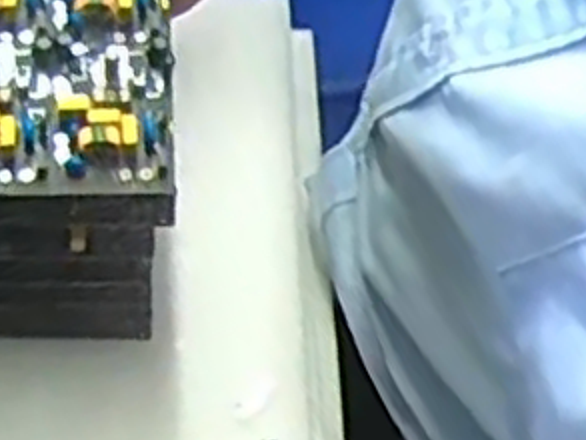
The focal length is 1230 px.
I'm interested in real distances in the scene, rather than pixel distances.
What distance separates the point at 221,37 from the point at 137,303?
0.653 ft

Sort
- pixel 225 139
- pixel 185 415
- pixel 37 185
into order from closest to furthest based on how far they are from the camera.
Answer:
pixel 37 185 → pixel 185 415 → pixel 225 139

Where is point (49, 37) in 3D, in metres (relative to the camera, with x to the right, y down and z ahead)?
(-0.098, -0.073, 0.483)

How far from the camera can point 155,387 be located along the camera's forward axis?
58.7 centimetres

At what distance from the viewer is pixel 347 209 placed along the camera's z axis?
0.597 meters

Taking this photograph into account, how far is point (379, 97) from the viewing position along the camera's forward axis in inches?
18.74

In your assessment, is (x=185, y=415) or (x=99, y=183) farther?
(x=185, y=415)

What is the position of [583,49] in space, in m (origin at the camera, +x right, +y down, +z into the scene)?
(0.083, -0.049, 0.357)

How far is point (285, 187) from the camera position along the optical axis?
78.8 cm

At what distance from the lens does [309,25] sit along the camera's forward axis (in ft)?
2.387

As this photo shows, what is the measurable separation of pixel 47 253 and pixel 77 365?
94 mm

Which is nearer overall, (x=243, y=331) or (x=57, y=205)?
(x=57, y=205)

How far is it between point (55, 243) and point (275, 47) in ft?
0.869

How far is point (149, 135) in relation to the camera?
1.572 ft

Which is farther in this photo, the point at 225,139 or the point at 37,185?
the point at 225,139

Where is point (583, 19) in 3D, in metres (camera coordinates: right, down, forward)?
(0.083, -0.058, 0.358)

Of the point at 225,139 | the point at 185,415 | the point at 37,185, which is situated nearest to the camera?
the point at 37,185

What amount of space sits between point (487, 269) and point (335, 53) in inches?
14.92

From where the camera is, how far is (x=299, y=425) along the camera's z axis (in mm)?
586

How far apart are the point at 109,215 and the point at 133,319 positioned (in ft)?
0.369

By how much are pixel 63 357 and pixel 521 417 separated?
0.268 metres

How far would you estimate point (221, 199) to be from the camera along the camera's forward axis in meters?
0.776

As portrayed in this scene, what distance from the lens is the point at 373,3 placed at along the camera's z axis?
741 mm
